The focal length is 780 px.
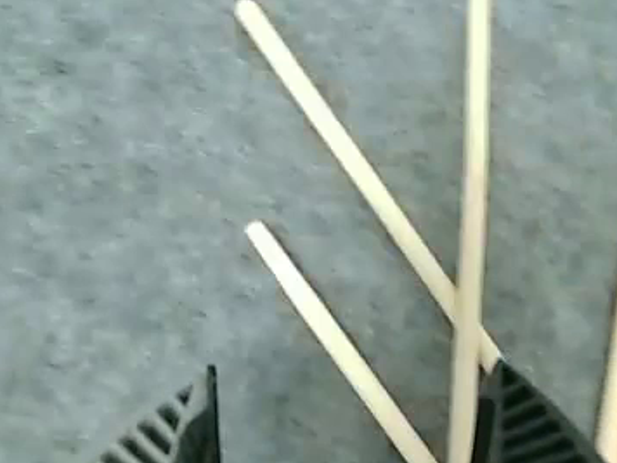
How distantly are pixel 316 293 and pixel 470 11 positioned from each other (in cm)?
9.8

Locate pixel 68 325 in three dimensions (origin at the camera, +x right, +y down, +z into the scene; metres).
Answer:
(-0.053, 0.021, 0.173)

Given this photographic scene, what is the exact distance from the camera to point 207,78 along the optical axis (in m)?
0.204

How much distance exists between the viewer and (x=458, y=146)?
8.49 inches

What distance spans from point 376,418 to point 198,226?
0.206 ft

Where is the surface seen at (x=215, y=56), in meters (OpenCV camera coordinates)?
(-0.024, -0.045, 0.207)

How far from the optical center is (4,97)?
0.189 meters

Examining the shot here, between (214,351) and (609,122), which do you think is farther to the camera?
(609,122)

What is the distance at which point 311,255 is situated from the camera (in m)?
0.194

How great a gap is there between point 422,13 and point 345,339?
98mm

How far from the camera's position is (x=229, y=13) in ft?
0.697

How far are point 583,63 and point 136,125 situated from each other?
0.131m

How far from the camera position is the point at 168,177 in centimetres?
19.2

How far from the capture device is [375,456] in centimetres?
17.8

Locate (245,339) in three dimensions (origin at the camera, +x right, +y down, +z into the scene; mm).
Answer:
(-15, 25, 182)

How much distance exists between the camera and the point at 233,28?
0.692 feet

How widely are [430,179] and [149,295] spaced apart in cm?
8.1

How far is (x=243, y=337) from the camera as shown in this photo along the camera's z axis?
0.182 metres

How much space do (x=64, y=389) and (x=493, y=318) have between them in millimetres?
106
